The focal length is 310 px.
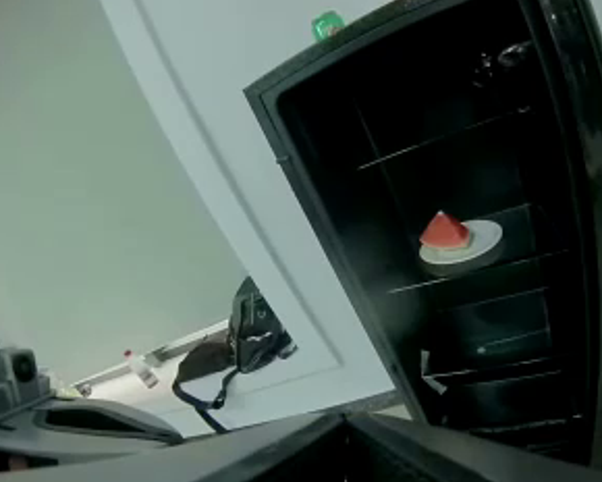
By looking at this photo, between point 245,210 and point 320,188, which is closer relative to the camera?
point 320,188

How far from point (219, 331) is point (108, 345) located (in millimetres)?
690

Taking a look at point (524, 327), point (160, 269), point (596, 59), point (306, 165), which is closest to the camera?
point (596, 59)

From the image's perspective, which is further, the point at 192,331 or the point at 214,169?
the point at 192,331

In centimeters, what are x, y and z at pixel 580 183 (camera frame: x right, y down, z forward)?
(33.9, -7.8, 29.5)

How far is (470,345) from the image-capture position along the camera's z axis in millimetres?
794

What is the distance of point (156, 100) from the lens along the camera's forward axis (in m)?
0.850

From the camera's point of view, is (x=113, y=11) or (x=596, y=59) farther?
(x=113, y=11)

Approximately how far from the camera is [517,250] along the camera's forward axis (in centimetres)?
64.6

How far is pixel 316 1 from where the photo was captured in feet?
2.073

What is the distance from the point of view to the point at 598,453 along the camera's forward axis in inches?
14.91

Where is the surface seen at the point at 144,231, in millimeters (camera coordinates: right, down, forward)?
(-562, -38, 1097)

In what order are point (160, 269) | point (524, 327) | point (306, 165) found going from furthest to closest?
point (160, 269) > point (524, 327) > point (306, 165)

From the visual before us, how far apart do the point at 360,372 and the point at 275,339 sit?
328 mm

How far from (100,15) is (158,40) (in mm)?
263

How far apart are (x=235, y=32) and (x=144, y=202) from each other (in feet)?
2.032

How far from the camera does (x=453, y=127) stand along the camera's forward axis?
1.982ft

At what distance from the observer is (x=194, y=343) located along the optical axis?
4.213 feet

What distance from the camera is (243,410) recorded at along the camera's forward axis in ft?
4.144

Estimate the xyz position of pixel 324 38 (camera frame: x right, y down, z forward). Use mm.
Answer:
(23, -256, 362)

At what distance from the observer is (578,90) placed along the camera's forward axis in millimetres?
233

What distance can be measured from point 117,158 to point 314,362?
97.3 centimetres

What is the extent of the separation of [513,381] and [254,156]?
932mm
